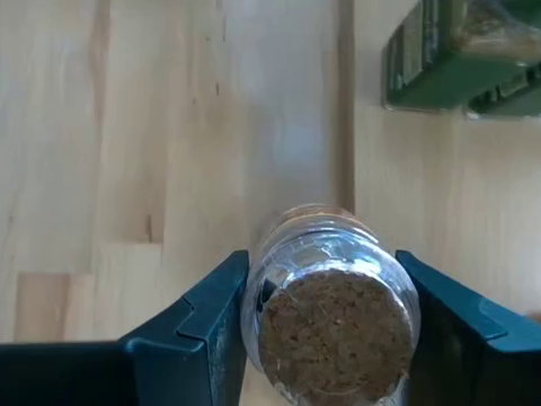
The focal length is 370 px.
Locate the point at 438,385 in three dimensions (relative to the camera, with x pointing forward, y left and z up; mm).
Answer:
(72, -34, -37)

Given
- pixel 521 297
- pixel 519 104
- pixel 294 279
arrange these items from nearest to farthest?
pixel 294 279 → pixel 519 104 → pixel 521 297

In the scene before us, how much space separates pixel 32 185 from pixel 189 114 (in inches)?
4.26

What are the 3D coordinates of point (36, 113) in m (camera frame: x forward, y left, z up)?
(0.237, 0.149, 0.057)

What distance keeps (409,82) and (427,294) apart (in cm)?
13.0

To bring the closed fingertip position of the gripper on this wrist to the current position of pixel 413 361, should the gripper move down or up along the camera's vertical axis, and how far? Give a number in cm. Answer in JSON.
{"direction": "down", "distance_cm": 1.8}

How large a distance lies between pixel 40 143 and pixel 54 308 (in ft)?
0.341

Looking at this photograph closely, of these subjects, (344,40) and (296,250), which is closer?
(296,250)

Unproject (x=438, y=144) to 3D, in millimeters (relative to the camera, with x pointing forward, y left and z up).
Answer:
(210, -99, 34)

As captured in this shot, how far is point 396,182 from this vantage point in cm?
20.7

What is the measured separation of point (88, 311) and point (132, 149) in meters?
0.106

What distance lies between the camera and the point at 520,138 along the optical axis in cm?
21.3

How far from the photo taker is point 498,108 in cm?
19.2

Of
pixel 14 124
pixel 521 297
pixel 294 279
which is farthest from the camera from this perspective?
pixel 14 124

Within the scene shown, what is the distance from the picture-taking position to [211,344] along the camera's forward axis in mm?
62

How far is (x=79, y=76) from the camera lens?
24.1cm

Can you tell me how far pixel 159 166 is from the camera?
0.241m

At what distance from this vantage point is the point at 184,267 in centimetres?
23.9

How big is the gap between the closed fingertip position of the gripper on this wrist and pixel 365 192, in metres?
0.108

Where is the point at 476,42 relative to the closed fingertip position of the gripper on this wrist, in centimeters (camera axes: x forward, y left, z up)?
(2.3, -6.1, 7.9)

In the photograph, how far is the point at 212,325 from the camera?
6.4 cm

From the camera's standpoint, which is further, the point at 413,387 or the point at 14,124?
the point at 14,124

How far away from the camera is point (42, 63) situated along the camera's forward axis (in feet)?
0.785

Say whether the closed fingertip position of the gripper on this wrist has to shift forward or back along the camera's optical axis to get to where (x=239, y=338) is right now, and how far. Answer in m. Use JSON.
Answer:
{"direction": "back", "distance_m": 0.026}

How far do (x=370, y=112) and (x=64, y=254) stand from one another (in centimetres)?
20.7

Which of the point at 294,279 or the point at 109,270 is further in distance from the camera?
the point at 109,270

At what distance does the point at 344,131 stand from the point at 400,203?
0.072 meters
